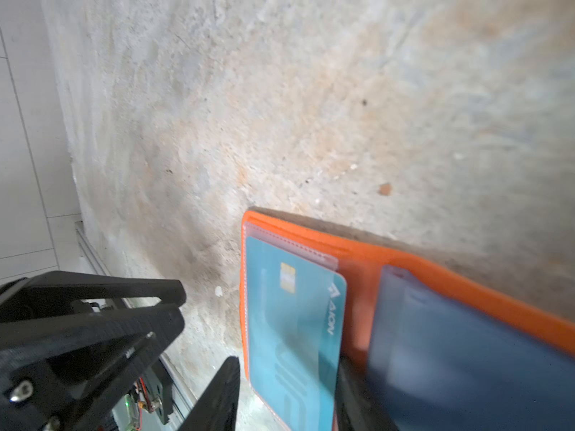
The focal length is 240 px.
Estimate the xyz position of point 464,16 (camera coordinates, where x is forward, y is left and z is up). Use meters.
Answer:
(0.058, -0.040, 0.042)

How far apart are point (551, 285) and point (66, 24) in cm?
42.0

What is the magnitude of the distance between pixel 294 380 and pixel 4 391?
0.373 feet

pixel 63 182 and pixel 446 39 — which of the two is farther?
pixel 63 182

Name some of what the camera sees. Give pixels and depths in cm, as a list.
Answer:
- teal credit card [293, 317]: 9.7 cm

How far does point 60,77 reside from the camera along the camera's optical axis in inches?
13.33

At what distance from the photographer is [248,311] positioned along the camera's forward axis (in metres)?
0.12

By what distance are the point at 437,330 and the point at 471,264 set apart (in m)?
0.02

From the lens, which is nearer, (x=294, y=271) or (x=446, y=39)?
(x=446, y=39)

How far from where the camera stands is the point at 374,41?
71 millimetres

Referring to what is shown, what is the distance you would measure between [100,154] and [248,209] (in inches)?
10.14

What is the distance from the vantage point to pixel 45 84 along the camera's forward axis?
0.40 metres

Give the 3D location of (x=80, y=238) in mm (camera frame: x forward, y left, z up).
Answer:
(460, 401, -42)

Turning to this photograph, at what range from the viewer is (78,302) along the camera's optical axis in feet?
0.46

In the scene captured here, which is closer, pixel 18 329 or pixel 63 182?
pixel 18 329

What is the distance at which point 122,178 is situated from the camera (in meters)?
0.24

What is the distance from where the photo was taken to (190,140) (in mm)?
143

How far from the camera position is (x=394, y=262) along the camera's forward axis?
0.07 meters
